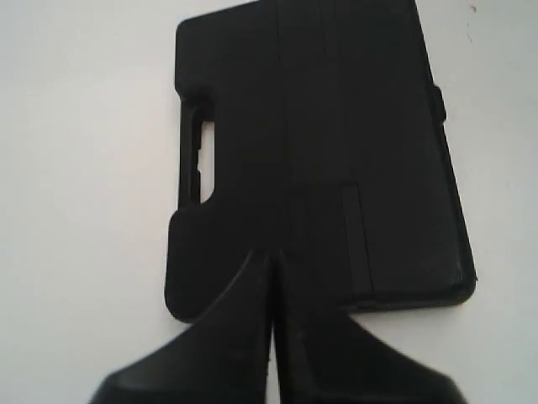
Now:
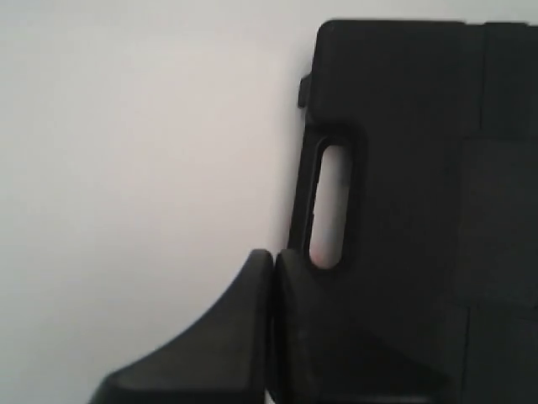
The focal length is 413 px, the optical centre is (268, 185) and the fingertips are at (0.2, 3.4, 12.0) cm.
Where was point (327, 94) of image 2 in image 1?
[187, 71]
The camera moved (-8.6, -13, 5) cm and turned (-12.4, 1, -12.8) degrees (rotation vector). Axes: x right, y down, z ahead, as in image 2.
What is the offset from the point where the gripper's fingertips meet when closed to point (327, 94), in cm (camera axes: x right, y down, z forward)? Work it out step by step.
Same point in image 1: (187, 71)
Lens distortion: small
With the camera's turn undone = (187, 71) rotated by (12.4, -1, 12.8) degrees = (212, -51)
Parallax in y = -51 - 94 = -145 px
Pixels from centre = -51 - 185 = -236 px
Depth = (focal length * move down - pixels from centre * move ahead) / parallax = (413 * (-13) - (-236) * 5) / (-145) = (-5369 - (-1180)) / (-145) = -4189 / (-145) = 28.9 cm
Right of the camera = (x - centre x) * depth / focal length = (327 - 268) * 28.9 / 413 = 4.1 cm
Down from the camera = (y - centre y) * depth / focal length = (94 - 185) * 28.9 / 413 = -6.4 cm
Offset = (right, down, depth) - fingertips = (4.1, -6.4, 28.9) - (0.2, 3.4, 12.0) = (3.9, -9.8, 16.9) cm
Between the fingers? no
